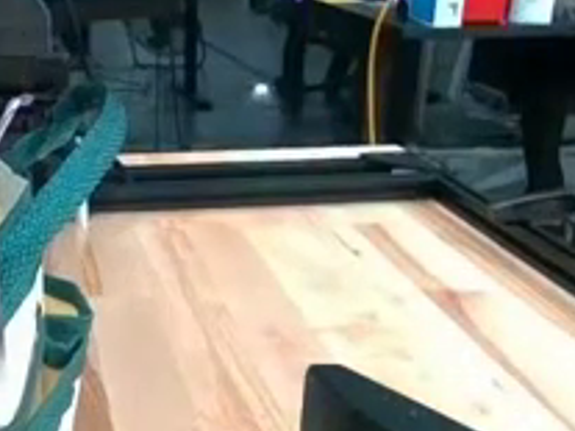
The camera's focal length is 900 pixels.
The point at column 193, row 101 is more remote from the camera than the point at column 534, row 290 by 3208 millimetres.
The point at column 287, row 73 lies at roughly 3973 millimetres from the camera.
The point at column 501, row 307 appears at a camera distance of 622 millimetres.
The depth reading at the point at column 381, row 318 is 594 millimetres.
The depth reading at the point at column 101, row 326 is 552 millimetres.
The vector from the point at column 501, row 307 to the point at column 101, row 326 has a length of 256 millimetres.
